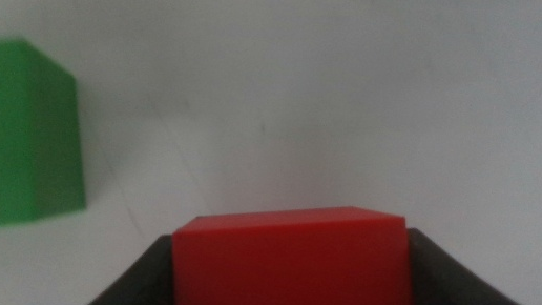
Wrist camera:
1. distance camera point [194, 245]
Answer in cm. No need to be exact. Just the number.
11
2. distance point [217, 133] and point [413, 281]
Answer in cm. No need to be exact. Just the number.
10
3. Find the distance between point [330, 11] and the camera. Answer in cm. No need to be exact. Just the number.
19
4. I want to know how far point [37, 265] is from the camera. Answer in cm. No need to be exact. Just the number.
17
